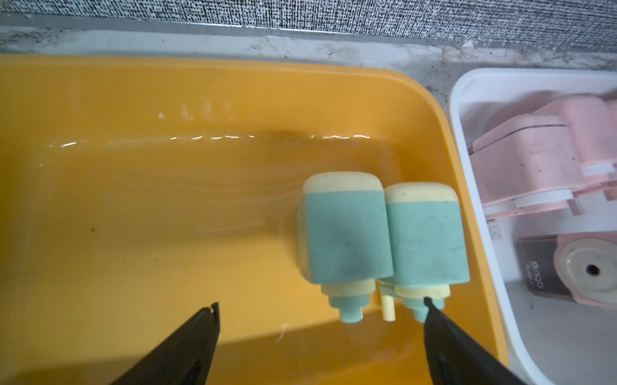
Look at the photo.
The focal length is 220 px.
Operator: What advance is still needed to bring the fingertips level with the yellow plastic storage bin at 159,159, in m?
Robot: 0.123 m.
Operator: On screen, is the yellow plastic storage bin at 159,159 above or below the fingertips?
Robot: Above.
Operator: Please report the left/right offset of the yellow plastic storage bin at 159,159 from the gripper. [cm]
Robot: Left 13.9 cm.
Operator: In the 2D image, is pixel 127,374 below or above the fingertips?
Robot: Below.
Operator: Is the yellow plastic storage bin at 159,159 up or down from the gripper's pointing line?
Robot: Up.
